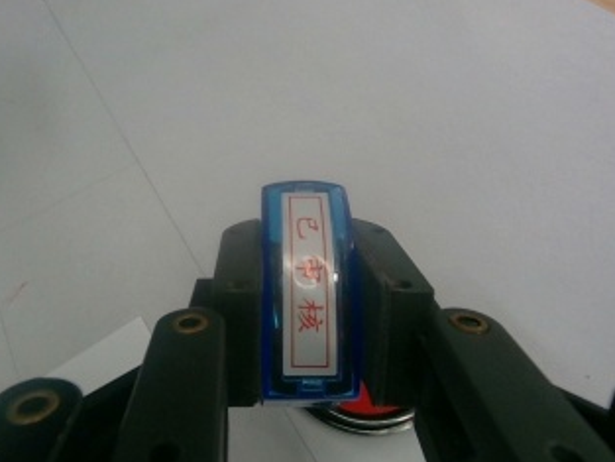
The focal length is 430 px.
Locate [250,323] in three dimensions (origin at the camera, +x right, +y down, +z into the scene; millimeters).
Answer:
(-11, 17, 77)

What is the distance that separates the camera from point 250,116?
24.6 cm

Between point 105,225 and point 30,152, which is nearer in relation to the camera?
point 105,225

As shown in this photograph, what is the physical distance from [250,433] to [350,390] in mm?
93

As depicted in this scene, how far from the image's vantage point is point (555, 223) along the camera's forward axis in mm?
212

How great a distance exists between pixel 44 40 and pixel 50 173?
0.124 metres

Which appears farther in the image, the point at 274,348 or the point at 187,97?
the point at 187,97

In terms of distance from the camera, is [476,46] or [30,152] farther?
[476,46]

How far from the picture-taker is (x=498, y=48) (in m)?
0.273

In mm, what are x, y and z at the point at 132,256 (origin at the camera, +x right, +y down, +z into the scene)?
(-86, 13, 201)

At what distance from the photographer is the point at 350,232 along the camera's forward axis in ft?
0.316

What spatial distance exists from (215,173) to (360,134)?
0.271ft

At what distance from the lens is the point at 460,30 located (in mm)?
281

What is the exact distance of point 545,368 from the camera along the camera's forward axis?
17.8 centimetres

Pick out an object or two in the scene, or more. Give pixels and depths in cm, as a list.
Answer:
- narrow blue stamp (307, 291): 9.0 cm

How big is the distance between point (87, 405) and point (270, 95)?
0.223 metres

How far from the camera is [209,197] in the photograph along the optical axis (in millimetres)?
218

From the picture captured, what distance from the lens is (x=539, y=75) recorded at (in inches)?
10.26
